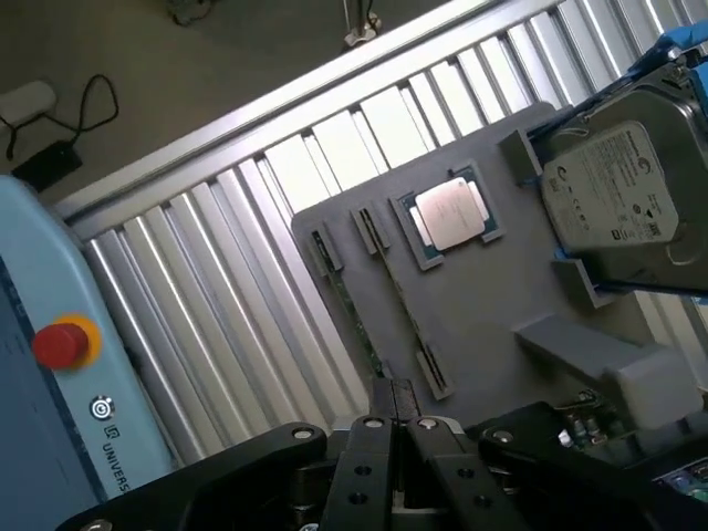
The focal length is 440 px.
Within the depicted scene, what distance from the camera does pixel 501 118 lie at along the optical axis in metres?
0.32

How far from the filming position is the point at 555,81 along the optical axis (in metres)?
0.32

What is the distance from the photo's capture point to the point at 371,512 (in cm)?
7.2

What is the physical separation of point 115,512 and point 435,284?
264 mm

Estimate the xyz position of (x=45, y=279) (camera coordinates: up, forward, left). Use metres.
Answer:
(-0.006, 0.290, 0.207)

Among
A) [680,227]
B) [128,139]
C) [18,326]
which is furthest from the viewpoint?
[128,139]

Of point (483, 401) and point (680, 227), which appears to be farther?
point (483, 401)

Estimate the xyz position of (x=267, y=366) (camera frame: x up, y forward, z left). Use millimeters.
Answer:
(-73, 330, 65)

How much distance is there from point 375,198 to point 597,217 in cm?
14.3

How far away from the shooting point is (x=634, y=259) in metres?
0.23

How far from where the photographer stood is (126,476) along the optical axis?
0.969 feet

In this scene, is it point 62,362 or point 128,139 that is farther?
point 128,139

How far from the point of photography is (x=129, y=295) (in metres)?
0.33

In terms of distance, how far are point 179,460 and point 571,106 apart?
1.298 feet

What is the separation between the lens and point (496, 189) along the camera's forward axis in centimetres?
31.2

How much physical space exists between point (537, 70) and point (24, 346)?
41.2 cm

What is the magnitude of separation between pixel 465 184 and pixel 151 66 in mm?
1185

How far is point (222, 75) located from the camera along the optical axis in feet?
3.81

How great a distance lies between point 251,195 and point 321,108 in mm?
82

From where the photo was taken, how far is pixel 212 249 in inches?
12.96

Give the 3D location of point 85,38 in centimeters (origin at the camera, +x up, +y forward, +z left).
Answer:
(63.8, 118.1, 73.3)

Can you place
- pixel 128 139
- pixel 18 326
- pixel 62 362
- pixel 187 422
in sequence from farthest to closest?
1. pixel 128 139
2. pixel 187 422
3. pixel 18 326
4. pixel 62 362

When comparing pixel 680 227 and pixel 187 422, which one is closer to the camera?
pixel 680 227
